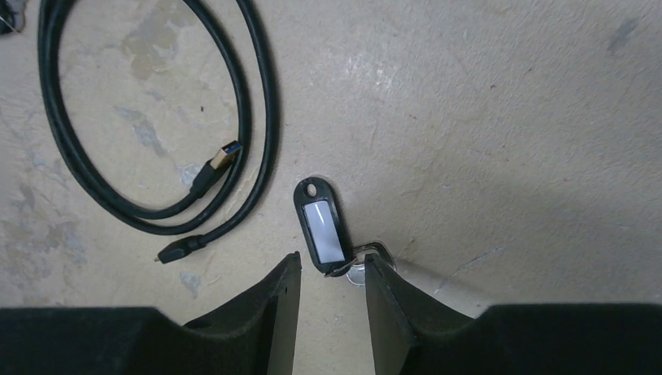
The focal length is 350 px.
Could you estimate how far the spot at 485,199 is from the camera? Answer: about 13.7cm
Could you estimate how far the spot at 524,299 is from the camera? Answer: about 14.1cm
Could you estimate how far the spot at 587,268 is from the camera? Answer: about 12.9cm
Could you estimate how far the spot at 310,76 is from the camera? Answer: about 15.4cm
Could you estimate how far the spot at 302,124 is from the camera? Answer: about 16.1cm
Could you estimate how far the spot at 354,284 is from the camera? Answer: about 17.0cm
